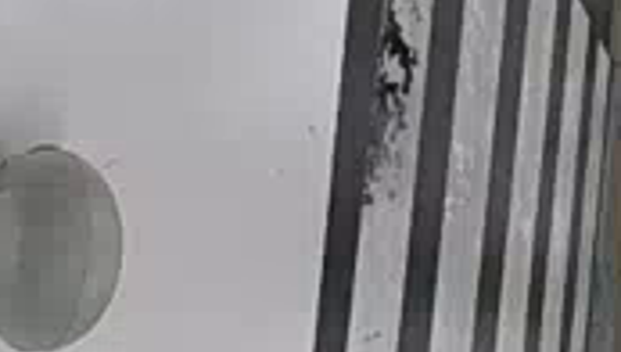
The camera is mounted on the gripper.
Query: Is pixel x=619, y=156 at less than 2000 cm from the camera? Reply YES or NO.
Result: YES
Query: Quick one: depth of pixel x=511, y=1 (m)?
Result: roughly 3.75 m
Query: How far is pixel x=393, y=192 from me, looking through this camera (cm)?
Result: roughly 262 cm
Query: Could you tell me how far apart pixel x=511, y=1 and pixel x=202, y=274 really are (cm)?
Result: roughly 357 cm
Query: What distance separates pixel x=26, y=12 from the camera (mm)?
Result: roughly 299 mm
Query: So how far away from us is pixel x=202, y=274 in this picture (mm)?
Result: roughly 409 mm
